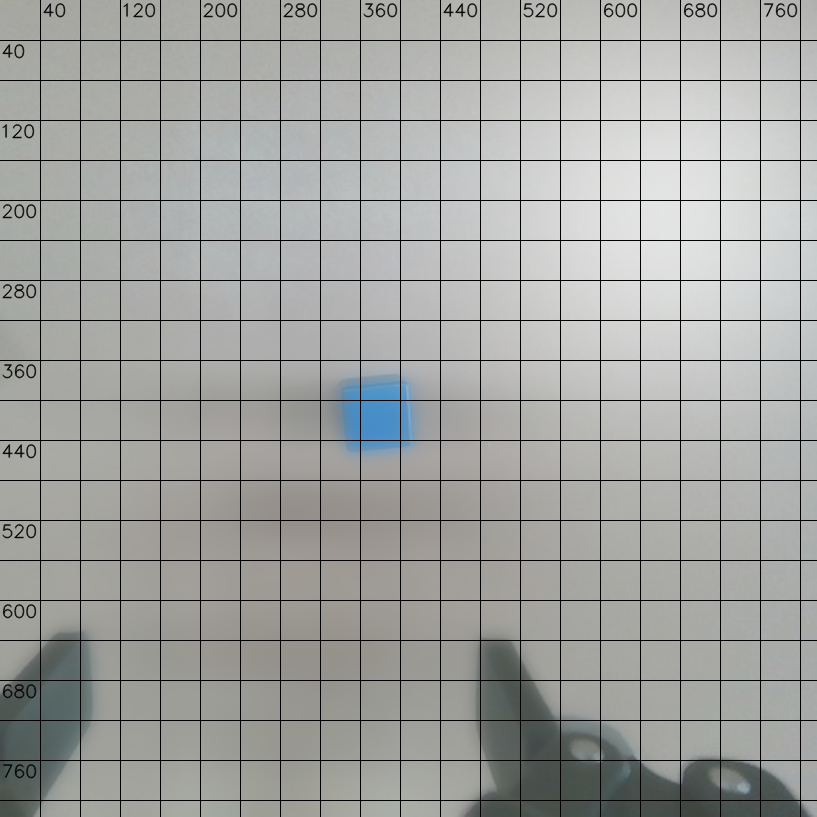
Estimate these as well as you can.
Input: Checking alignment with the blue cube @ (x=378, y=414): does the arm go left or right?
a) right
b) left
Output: a)
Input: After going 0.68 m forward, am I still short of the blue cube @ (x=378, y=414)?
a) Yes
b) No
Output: b)
